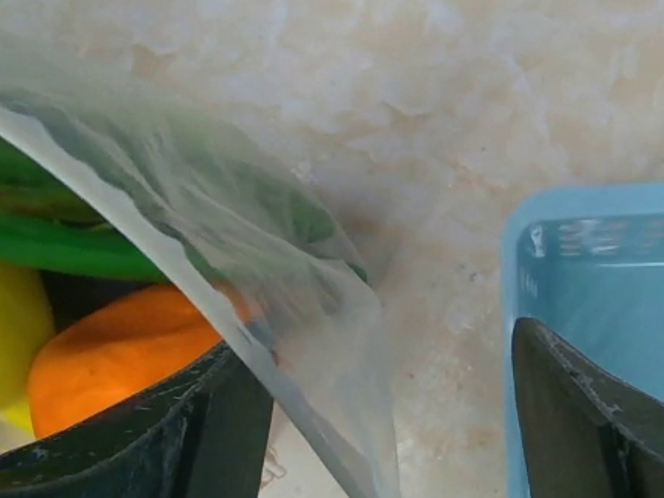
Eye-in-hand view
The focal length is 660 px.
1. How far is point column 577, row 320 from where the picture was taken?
28.6 centimeters, roughly.
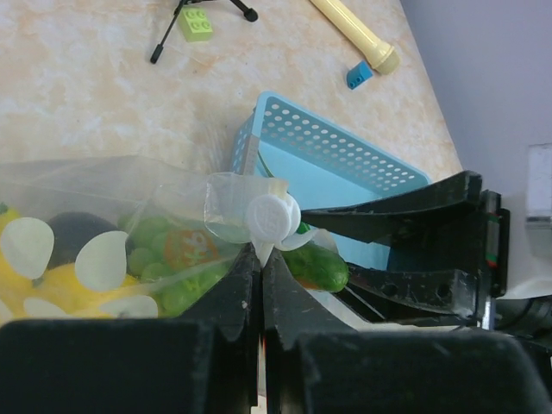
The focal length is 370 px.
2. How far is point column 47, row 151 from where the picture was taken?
35.3 centimeters, roughly.
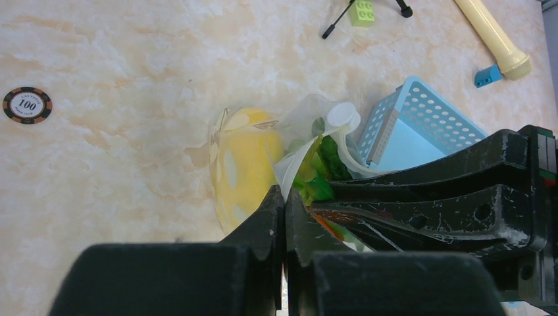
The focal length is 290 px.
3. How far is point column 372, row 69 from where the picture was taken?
47.0 centimeters, roughly.
